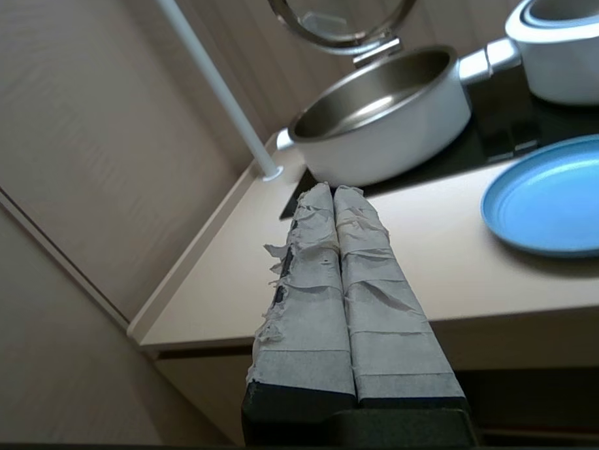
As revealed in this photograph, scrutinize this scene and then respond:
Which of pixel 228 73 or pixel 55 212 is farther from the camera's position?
pixel 228 73

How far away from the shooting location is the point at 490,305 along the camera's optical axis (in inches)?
16.32

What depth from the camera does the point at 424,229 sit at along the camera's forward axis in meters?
0.560

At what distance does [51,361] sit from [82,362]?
0.159 ft

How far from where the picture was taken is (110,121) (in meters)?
0.789

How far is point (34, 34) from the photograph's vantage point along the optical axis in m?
0.700

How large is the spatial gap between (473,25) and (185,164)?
0.695m

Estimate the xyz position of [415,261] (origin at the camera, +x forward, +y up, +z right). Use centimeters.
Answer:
(51.7, -4.5, 14.1)

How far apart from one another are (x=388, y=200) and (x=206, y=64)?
18.78 inches

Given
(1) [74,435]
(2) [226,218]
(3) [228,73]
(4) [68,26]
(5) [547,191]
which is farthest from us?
(3) [228,73]

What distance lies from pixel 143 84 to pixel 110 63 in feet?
0.245

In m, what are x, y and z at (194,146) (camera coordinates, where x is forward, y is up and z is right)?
(0.961, 0.179, -0.239)

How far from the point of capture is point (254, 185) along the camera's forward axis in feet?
3.290

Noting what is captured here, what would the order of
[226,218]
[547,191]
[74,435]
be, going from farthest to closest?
[226,218] > [74,435] > [547,191]

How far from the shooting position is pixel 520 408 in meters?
0.717

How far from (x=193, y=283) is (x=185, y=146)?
0.339m

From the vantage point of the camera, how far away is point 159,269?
2.682 ft

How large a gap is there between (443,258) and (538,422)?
41.3 cm

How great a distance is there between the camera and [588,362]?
41.0 cm

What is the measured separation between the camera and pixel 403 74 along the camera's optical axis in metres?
0.875

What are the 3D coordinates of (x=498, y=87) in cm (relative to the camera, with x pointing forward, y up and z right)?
(74.5, 24.1, 35.0)

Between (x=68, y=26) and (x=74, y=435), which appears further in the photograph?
(x=68, y=26)

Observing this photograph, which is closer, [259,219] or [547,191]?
[547,191]
